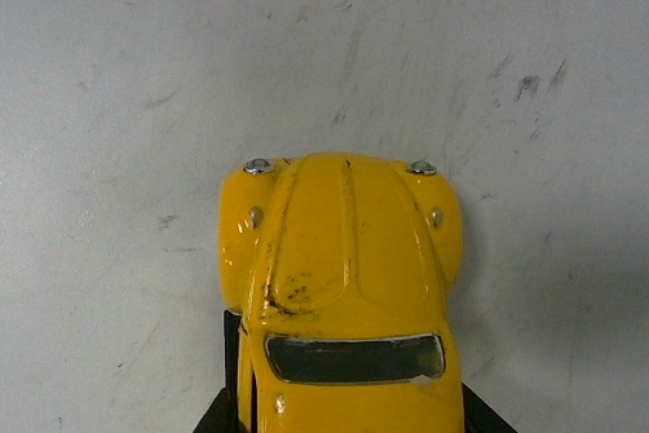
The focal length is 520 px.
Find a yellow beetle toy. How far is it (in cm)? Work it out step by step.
Location: (347, 358)
Opposite edges: (238, 373), (459, 370)
Size in pixels = √((459 - 238)² + (373 - 370)²) = 221 px
Actual size ≈ 3.5 cm
Depth = focal length · actual size / size in pixels = 520 · 3.5 / 221 = 8.2 cm
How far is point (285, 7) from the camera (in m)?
0.104
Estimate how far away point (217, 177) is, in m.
0.105
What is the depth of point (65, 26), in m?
0.103
